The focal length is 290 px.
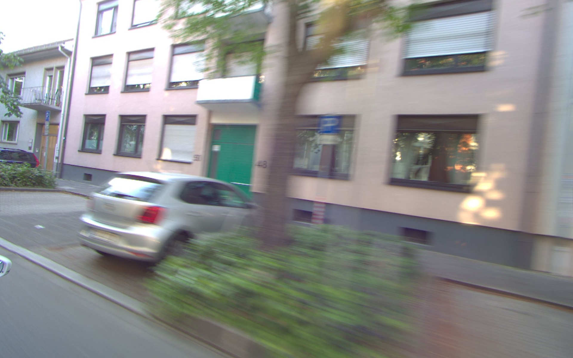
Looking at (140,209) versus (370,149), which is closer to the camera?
(140,209)

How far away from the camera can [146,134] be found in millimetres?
13396

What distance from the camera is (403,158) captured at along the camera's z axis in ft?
28.8

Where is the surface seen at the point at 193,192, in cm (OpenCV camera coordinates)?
(-154, 8, 480)

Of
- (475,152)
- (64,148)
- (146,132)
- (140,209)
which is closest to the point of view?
(140,209)

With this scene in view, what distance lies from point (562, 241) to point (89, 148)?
19.4 meters

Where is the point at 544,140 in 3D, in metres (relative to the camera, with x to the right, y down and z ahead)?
(5.96, -1.03, 6.83)

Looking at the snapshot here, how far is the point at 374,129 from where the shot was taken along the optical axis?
8.61 meters

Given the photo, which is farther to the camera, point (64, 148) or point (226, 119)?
point (64, 148)

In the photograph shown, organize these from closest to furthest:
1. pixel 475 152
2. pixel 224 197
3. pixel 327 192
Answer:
pixel 224 197, pixel 475 152, pixel 327 192

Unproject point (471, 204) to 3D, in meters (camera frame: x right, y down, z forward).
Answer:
(4.64, 0.42, 7.43)

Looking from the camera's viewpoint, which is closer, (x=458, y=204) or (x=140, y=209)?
(x=140, y=209)

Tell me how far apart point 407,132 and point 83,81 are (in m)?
17.0

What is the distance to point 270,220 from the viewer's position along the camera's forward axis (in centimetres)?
314

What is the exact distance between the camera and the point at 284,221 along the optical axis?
3.11 m

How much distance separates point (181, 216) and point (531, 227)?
25.2 feet

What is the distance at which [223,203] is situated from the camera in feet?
18.2

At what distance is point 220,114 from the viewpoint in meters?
11.6

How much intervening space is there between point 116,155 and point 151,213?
40.6 ft

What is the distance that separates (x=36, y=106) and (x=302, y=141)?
19951mm

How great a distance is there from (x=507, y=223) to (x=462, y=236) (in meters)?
1.01

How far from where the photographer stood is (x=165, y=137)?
13.1 m

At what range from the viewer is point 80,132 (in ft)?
52.5
